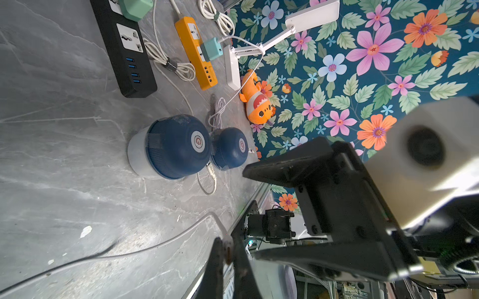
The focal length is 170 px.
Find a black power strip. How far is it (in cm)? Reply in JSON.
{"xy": [118, 29], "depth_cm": 25.0}
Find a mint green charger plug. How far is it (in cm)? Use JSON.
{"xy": [132, 9], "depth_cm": 25.0}
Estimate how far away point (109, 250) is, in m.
0.223
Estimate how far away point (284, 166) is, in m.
0.159
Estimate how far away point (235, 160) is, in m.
0.351
